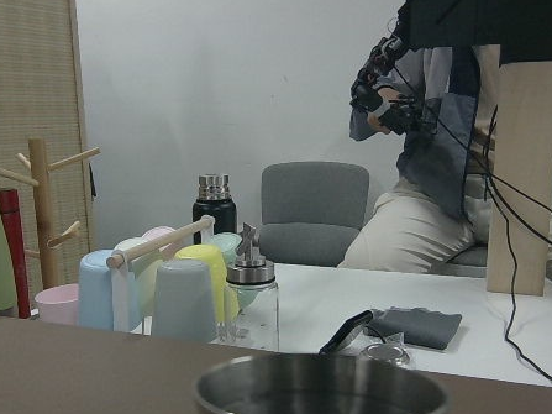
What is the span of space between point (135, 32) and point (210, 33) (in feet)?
1.161

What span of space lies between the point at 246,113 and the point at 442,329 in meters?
1.793

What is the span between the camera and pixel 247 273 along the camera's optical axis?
0.584 metres

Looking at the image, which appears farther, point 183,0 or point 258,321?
point 183,0

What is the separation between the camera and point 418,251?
1276 mm

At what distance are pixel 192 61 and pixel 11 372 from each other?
2.161m

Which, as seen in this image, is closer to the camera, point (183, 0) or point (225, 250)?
point (225, 250)

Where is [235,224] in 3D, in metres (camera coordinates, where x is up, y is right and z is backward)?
(-0.028, -0.065, -0.917)

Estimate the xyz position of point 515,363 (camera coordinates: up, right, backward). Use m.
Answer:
(-0.203, 0.309, -0.737)

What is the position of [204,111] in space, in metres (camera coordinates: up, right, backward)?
(0.412, -0.312, -2.523)

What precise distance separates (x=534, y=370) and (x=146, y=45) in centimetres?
222.8

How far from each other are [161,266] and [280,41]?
192.5 cm

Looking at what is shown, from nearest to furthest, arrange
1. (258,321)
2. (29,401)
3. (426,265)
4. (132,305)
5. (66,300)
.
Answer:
1. (29,401)
2. (258,321)
3. (132,305)
4. (66,300)
5. (426,265)

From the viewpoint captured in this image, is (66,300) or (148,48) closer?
(66,300)

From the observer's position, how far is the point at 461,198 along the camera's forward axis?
4.506ft

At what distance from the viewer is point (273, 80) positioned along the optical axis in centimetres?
241.9

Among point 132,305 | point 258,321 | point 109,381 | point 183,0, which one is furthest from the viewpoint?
point 183,0

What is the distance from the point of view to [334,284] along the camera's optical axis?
1.090m

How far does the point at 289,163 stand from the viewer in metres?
2.326

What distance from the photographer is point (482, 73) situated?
1.366 m

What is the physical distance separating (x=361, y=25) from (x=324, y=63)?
19.9 cm

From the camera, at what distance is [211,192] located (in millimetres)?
899

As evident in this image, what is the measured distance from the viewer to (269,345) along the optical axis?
58.8cm
